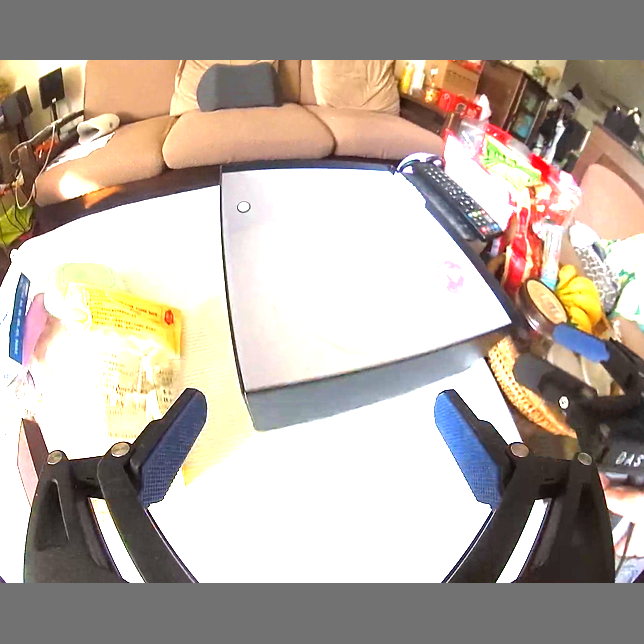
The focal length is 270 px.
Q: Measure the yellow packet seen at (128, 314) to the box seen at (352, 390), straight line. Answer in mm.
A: 225
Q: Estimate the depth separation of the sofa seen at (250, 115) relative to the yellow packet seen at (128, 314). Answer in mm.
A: 609
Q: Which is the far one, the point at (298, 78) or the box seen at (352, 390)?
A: point at (298, 78)
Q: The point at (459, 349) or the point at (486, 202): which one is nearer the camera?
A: point at (459, 349)
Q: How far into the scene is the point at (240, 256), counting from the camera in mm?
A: 382
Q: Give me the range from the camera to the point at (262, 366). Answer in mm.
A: 294
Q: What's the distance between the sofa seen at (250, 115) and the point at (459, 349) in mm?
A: 1117
